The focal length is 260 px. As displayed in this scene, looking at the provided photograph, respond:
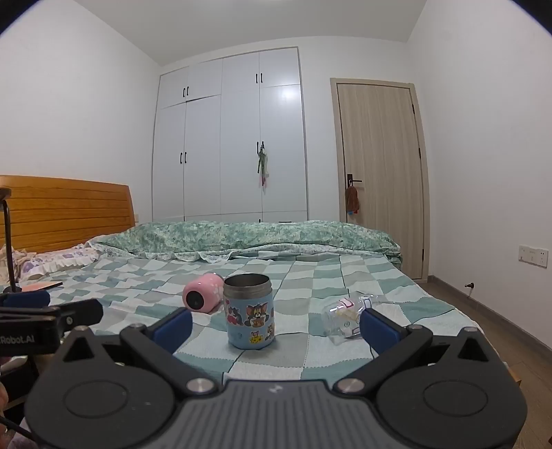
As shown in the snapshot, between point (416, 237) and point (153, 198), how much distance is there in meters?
2.83

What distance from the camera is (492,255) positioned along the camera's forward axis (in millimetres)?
1267

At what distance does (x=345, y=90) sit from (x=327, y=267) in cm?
212.2

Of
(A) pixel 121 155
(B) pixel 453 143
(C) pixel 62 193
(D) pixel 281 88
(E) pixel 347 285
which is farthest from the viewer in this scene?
(D) pixel 281 88

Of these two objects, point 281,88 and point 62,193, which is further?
point 281,88

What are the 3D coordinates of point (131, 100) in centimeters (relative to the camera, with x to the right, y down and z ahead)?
(-154.9, -155.2, 204.2)

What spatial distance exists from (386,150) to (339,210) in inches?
30.59

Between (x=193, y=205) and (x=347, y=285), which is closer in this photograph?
(x=347, y=285)

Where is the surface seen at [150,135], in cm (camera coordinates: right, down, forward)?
(-147.2, -129.3, 248.0)

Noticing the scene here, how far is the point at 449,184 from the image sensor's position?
5.967 feet

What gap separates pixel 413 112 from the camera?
6.897 feet

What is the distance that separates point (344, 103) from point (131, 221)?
2379mm

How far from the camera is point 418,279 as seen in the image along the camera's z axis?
7.527ft

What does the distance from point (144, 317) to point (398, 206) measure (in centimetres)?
234.7

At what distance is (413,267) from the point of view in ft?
7.51

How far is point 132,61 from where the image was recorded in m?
1.89

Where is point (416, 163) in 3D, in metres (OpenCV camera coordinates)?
(1.364, -0.829, 2.174)

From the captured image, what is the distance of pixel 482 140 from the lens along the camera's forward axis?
3.990 feet

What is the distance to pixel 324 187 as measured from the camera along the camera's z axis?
2.35 m

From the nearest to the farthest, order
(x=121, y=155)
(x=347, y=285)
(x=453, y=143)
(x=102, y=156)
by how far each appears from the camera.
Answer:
(x=347, y=285), (x=453, y=143), (x=102, y=156), (x=121, y=155)

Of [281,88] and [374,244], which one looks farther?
[281,88]

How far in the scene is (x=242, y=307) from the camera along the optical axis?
37.7cm

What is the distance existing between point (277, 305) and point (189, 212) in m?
2.24
